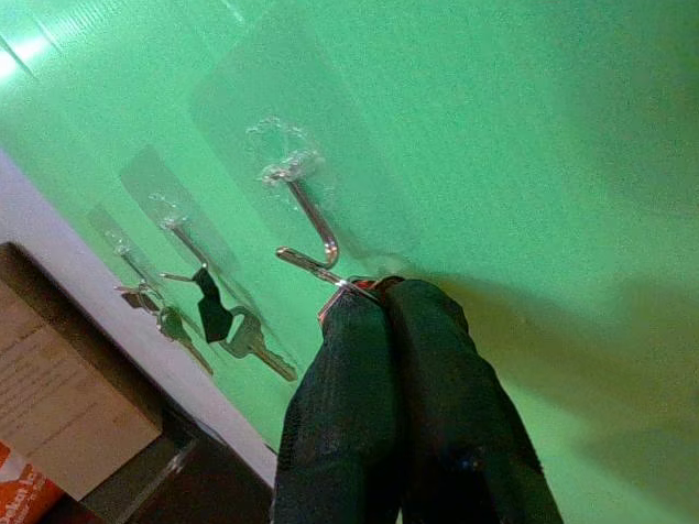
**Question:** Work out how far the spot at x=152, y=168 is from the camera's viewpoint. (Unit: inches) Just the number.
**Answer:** 6.4

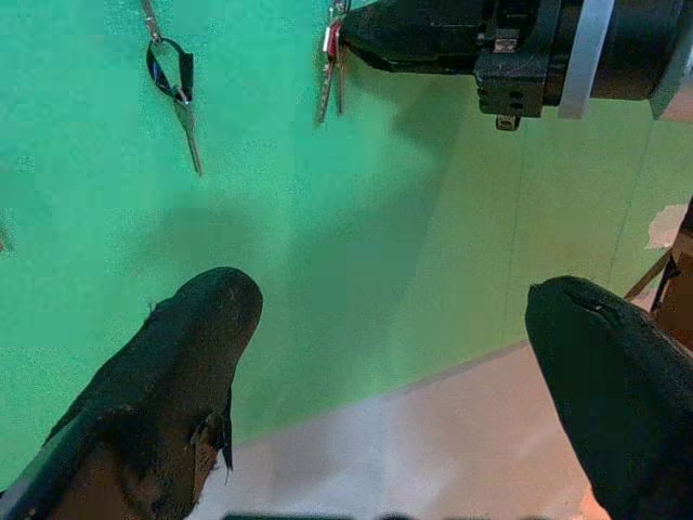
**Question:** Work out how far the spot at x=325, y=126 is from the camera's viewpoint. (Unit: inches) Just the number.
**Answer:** 9.3

